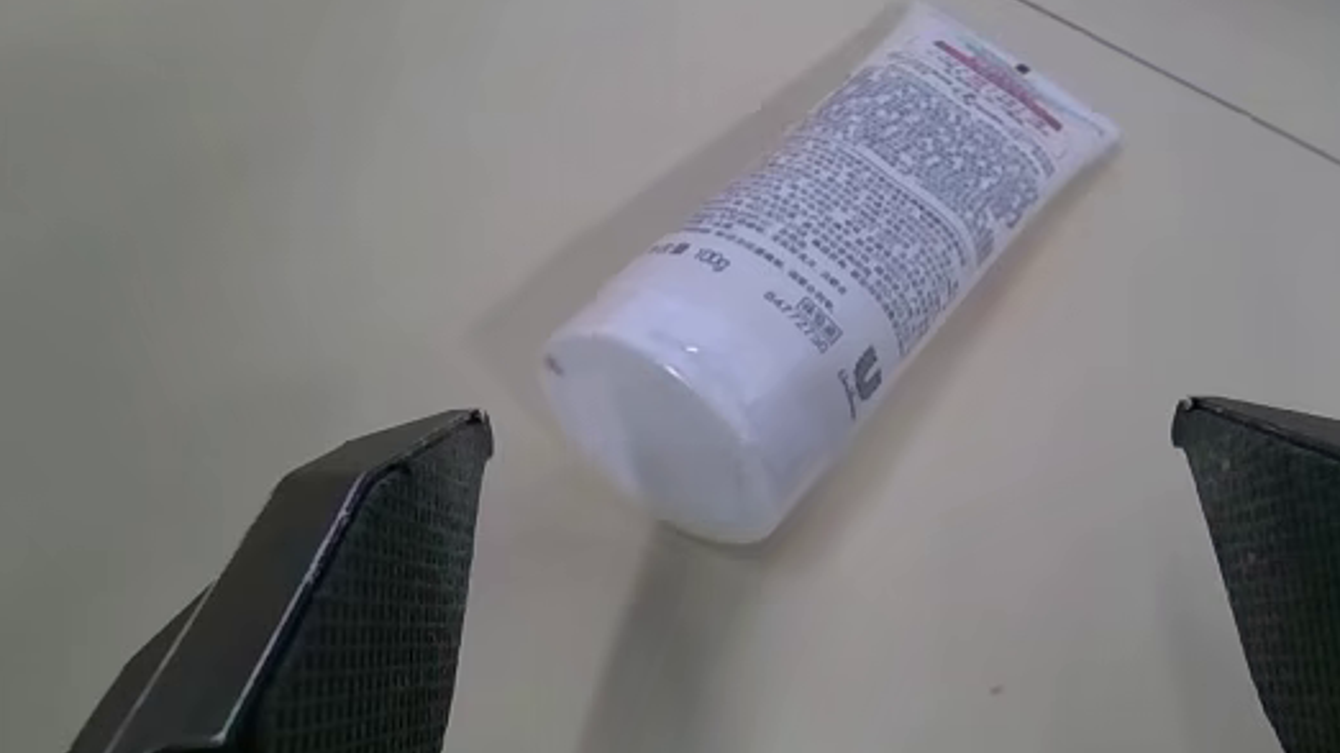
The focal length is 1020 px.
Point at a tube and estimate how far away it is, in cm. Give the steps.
Location: (818, 267)
Edge pixels: (731, 187), (918, 351)
Size in the image = √((918 − 731)² + (351 − 187)²) = 249 px
Actual size ≈ 3.9 cm
Distance from the camera = focal length × actual size ÷ size in the image = 1020 × 3.9 ÷ 249 = 16.0 cm
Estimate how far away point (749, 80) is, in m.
0.225
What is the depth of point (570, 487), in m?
0.152
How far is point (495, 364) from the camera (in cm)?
16.1
